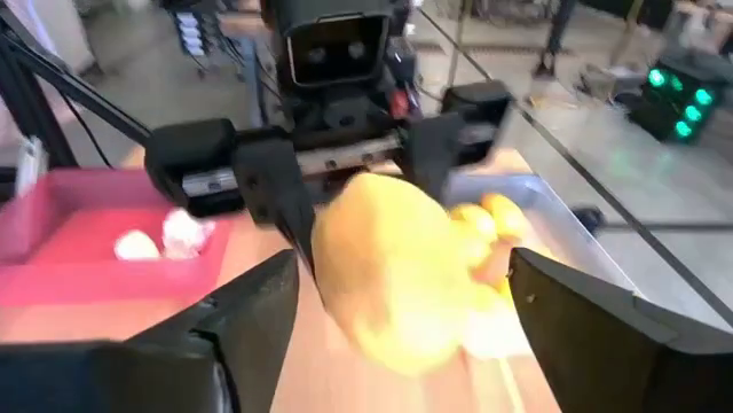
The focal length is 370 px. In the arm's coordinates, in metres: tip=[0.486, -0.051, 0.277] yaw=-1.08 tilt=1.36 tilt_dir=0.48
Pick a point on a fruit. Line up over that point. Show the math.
Fruit: at (394, 281)
Going straight down, the gripper lands at: (399, 284)
Offset right in the image ≈ -0.002 m
Offset up in the image ≈ 0.001 m
Image right, in the arm's axes = (cos(yaw), sin(yaw)) = (cos(-1.08), sin(-1.08)) = (0.471, -0.882)
Image up, in the arm's axes = (-sin(yaw), cos(yaw)) = (0.882, 0.471)
Move = offset right × image right + offset up × image up = -0.002 × (0.471, -0.882) + 0.001 × (0.882, 0.471) = (0.000, 0.002) m
Target = tip + move = (0.486, -0.051) + (0.000, 0.002) = (0.486, -0.049) m
Length of the move = √(0.000² + 0.002²) = 0.002 m
Lined up already (within 0.02 m)? 0.002 < 0.02, so yes
